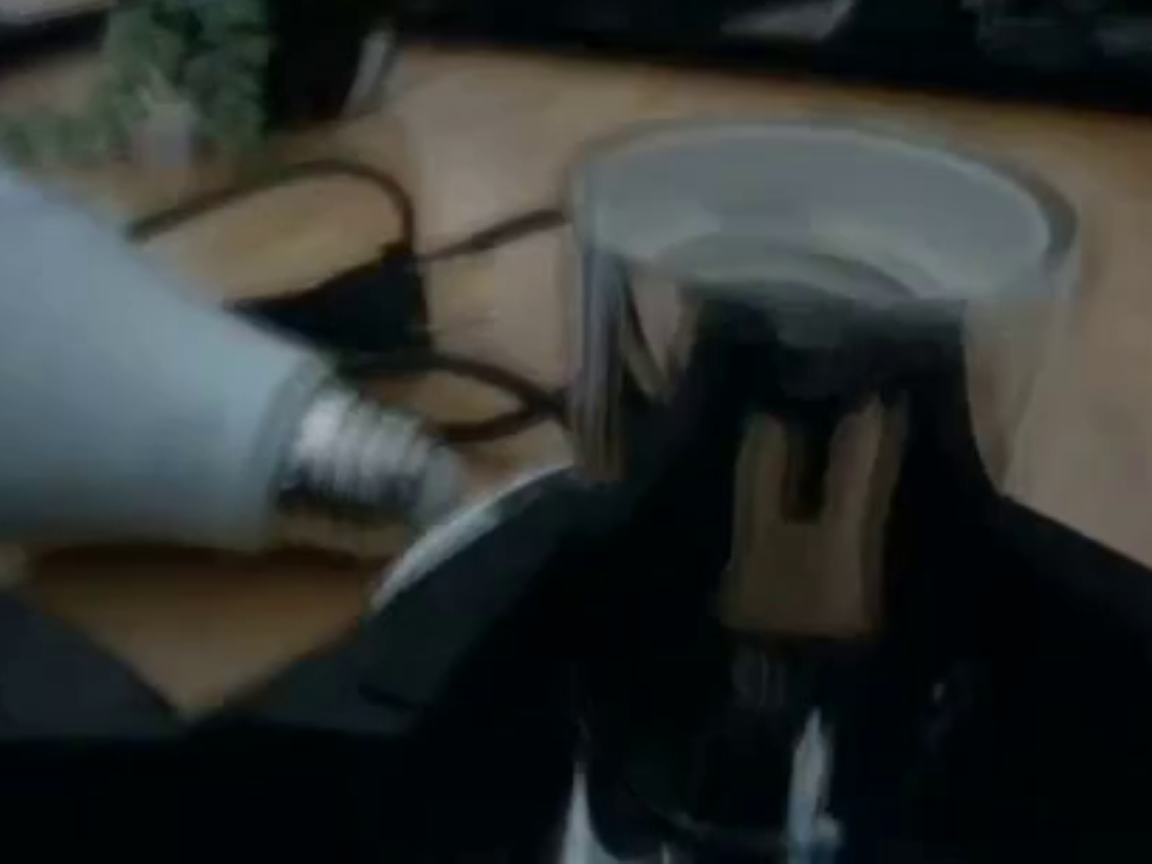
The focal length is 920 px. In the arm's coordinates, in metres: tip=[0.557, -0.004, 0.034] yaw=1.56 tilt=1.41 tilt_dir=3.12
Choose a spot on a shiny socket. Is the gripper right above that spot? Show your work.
Shiny socket: pixel (803, 385)
Spot straight below the gripper: (737, 724)
Offset right in the picture ≈ -0.001 m
Offset up in the picture ≈ -0.016 m, after correcting for the viewing angle (in raw pixels, the point is above the landing spot)
Picture right, in the arm's axes = (cos(yaw), sin(yaw)) = (cos(1.56), sin(1.56)) = (0.011, 1.000)
Picture up, in the arm's axes = (-sin(yaw), cos(yaw)) = (-1.000, 0.011)
Move = offset right * picture right + offset up * picture up = -0.001 * (0.011, 1.000) + (-0.016) * (-1.000, 0.011) = (0.016, -0.001) m
New position = tip + move = (0.557, -0.004) + (0.016, -0.001) = (0.573, -0.005) m
Distance to move = sqrt(0.016^2 + (-0.001)^2) = 0.016 m
Lined up (within 0.02 m)? 0.016 < 0.02, so yes
